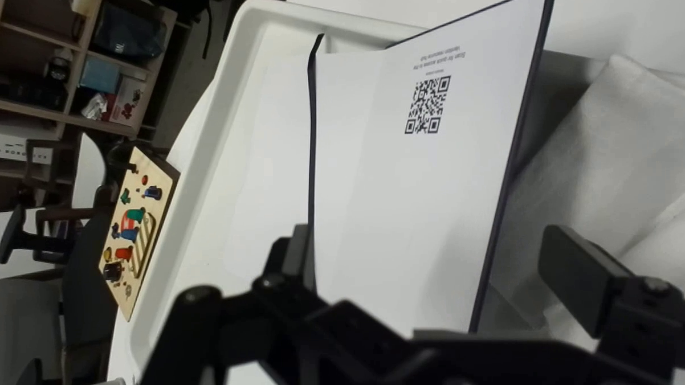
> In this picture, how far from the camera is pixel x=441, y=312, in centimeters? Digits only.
22
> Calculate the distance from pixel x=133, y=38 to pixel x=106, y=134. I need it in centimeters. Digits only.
55
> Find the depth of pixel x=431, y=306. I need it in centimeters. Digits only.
22
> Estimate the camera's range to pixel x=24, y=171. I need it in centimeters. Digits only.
205
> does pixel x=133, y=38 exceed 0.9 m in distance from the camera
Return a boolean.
True
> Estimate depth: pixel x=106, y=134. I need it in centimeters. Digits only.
230
